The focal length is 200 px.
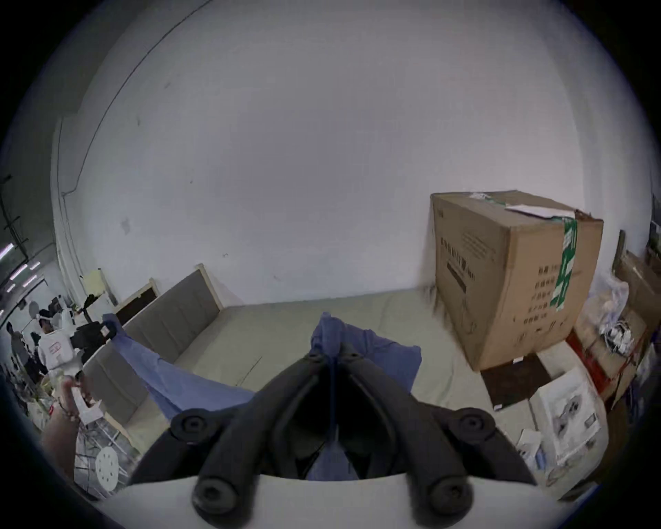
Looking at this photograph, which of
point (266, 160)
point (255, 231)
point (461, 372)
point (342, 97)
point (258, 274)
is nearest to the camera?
point (461, 372)

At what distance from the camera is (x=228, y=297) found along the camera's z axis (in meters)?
1.332

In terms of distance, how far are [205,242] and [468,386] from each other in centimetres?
158.6

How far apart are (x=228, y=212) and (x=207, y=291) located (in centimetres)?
61.8

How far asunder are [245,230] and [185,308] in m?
0.655

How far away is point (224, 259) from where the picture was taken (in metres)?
1.190

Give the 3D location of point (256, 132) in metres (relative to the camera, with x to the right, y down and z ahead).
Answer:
(-0.387, -0.694, 0.828)

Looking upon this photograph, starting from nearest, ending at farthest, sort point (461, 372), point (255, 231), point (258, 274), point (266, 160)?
point (461, 372)
point (266, 160)
point (255, 231)
point (258, 274)

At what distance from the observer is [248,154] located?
885mm

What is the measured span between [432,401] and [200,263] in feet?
5.121

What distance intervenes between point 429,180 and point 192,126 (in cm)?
143.3

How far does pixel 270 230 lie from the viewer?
1054 millimetres

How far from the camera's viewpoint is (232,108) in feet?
2.536

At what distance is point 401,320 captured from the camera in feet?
2.726

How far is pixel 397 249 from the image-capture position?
984mm

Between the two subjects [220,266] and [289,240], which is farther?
[220,266]

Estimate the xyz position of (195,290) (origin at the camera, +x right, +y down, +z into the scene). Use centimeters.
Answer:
(-93.1, 17.9, 113.6)

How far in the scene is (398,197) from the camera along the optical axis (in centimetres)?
87.6

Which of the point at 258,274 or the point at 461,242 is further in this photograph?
the point at 258,274

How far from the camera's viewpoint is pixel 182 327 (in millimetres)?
963

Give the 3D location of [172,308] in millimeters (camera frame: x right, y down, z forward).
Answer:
(-968, 269, 926)

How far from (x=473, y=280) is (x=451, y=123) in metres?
0.752

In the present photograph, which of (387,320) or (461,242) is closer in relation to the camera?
(461,242)
